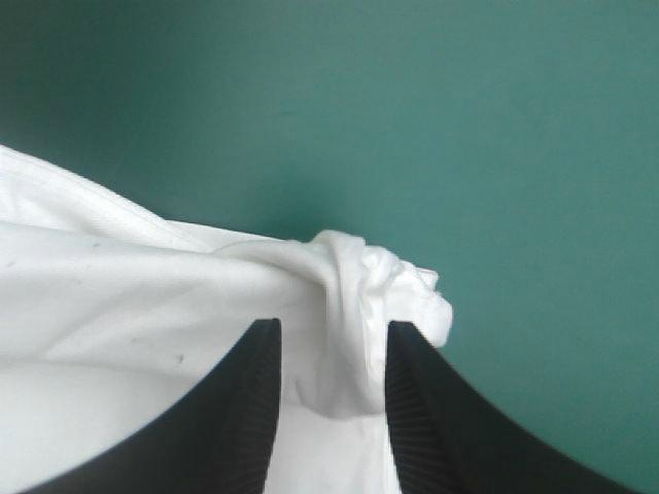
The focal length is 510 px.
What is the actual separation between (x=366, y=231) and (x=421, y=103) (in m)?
0.06

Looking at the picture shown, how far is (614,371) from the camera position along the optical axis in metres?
0.23

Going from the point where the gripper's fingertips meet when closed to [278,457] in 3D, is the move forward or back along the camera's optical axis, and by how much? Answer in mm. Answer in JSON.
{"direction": "forward", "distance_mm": 64}

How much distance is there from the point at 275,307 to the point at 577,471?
0.12m

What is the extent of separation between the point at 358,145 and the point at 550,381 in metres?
0.13

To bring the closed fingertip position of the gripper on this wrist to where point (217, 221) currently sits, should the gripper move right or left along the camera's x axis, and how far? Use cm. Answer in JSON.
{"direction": "left", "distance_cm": 4.7}

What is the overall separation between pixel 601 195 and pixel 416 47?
0.331ft

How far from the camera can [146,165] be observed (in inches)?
8.06

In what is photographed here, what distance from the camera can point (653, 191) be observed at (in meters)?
0.22

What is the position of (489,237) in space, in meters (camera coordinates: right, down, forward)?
(0.069, 0.006, 0.217)

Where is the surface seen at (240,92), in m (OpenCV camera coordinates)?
(-0.035, -0.053, 0.205)

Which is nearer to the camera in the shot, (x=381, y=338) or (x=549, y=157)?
(x=381, y=338)

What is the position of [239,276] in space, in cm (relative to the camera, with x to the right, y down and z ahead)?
(-3.0, 1.8, 16.9)

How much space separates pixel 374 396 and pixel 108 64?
0.16 m

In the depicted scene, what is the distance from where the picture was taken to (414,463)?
91 mm

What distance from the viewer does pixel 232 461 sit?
70 mm

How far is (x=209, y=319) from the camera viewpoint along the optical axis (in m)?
0.17

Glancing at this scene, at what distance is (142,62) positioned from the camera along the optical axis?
0.20 metres

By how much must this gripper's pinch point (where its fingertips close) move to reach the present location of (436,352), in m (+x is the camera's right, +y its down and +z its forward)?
(0.020, -0.006, -0.020)

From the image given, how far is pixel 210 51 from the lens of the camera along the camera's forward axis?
0.20m

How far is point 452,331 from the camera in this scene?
22.0 centimetres

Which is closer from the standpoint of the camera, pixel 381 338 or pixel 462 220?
pixel 381 338

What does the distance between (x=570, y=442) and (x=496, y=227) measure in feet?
0.34

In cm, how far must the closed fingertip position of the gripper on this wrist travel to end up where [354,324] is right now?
2.4
